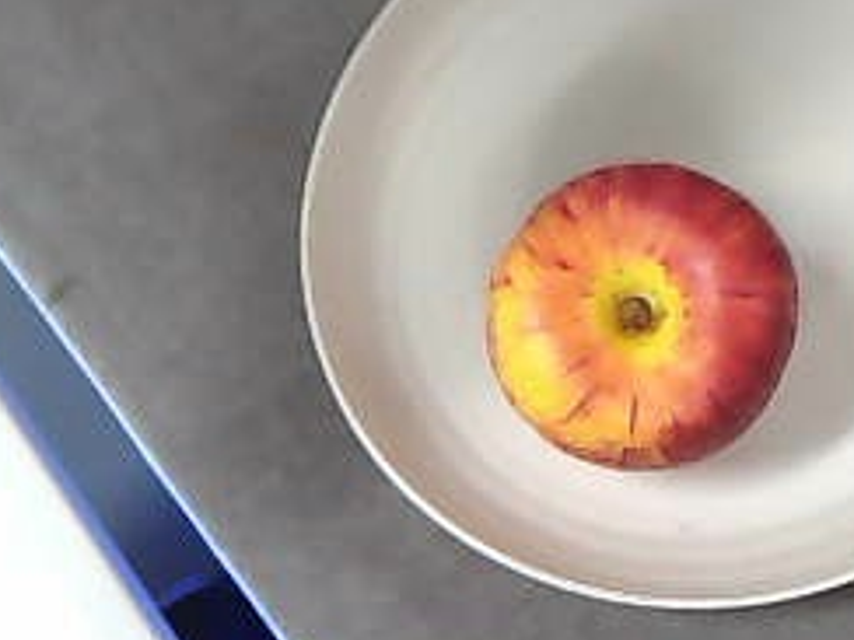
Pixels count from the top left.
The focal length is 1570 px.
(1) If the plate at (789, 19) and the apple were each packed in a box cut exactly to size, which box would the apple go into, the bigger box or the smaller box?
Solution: the smaller box
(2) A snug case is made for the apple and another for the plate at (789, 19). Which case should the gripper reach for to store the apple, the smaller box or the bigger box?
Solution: the smaller box
